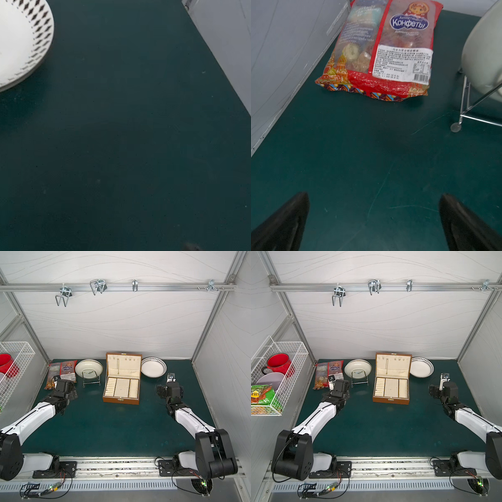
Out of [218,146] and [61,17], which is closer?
[218,146]

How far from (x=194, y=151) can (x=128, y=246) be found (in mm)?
132

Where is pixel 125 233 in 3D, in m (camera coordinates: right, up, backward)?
(-0.003, -0.090, -0.266)

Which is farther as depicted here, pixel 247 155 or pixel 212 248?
pixel 247 155

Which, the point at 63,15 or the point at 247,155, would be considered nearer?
the point at 247,155

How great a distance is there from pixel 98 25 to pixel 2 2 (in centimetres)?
14.5

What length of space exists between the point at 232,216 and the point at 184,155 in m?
0.07

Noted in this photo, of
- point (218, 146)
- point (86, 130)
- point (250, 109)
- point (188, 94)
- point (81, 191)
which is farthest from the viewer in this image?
point (250, 109)

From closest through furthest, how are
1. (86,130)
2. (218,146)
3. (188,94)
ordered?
(86,130)
(218,146)
(188,94)

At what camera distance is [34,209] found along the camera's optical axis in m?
0.24

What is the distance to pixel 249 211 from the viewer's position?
32.8cm

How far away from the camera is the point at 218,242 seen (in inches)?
11.68

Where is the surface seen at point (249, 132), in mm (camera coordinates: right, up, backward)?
(137, -6, -391)

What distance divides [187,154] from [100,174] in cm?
10.6

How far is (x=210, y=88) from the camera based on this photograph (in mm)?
412

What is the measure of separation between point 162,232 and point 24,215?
126mm

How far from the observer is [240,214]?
0.32 meters

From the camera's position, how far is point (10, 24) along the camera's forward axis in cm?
34.5

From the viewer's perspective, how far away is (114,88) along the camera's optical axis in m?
0.36

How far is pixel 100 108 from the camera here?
0.33 m

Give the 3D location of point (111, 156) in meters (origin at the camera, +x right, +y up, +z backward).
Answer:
(-0.017, -0.030, -0.305)

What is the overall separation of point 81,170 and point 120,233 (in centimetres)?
6.4

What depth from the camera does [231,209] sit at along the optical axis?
321 millimetres
